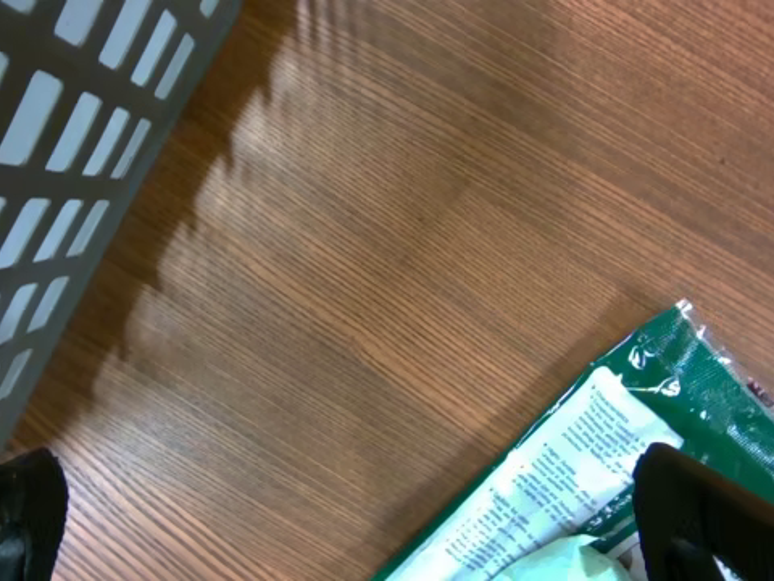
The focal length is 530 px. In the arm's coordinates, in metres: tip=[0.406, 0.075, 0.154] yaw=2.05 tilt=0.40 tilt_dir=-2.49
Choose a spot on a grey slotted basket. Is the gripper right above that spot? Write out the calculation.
Grey slotted basket: at (18, 96)
Where the gripper would land: (384, 338)
Offset right in the picture ~ -0.097 m
Offset up in the picture ~ 0.083 m
Picture right, in the arm's axes = (cos(yaw), sin(yaw)) = (cos(2.05), sin(2.05)) = (-0.461, 0.887)
Picture up, in the arm's axes = (-sin(yaw), cos(yaw)) = (-0.887, -0.461)
Move = offset right * picture right + offset up * picture up = -0.097 * (-0.461, 0.887) + 0.083 * (-0.887, -0.461) = (-0.029, -0.124) m
New position = tip + move = (0.406, 0.075) + (-0.029, -0.124) = (0.377, -0.049) m
Length of the move = sqrt((-0.029)**2 + (-0.124)**2) = 0.127 m
Lined up (within 0.02 m)? 0.127 >= 0.02, so no
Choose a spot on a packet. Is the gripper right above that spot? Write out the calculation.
Packet: at (660, 392)
Where the gripper would land: (384, 338)
Offset right in the picture ~ 0.130 m
Offset up in the picture ~ -0.021 m
Picture right, in the arm's axes = (cos(yaw), sin(yaw)) = (cos(2.05), sin(2.05)) = (-0.461, 0.887)
Picture up, in the arm's axes = (-sin(yaw), cos(yaw)) = (-0.887, -0.461)
Move = offset right * picture right + offset up * picture up = 0.130 * (-0.461, 0.887) + (-0.021) * (-0.887, -0.461) = (-0.041, 0.125) m
New position = tip + move = (0.406, 0.075) + (-0.041, 0.125) = (0.365, 0.200) m
Length of the move = sqrt((-0.041)**2 + 0.125**2) = 0.132 m
Lined up (within 0.02 m)? 0.132 >= 0.02, so no
